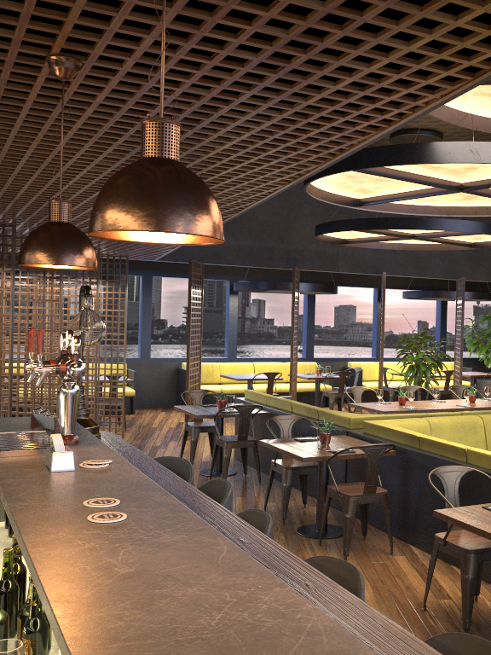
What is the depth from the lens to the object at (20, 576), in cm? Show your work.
Opposite edges: (13, 536), (24, 602)
Physical size parallel to the image plane ≈ 20.8 cm
Apparent size = √((24 − 13)² + (602 − 536)²) = 67 px
Focal length ≈ 760 px
Distance = focal length × physical size / apparent size = 760 × 20.8 / 67 = 235.9 cm
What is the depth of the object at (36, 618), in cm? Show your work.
Opposite edges: (32, 582), (37, 654)
Physical size parallel to the image plane ≈ 20.2 cm
Apparent size = √((37 − 32)² + (654 − 582)²) = 72 px
Distance = focal length × physical size / apparent size = 760 × 20.2 / 72 = 213.2 cm
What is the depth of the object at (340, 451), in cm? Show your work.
Opposite edges: (326, 451), (353, 449)
Physical size parallel to the image plane ≈ 23.5 cm
Apparent size = √((353 − 326)² + (451 − 449)²) = 27 px
Distance = focal length × physical size / apparent size = 760 × 23.5 / 27 = 661.5 cm
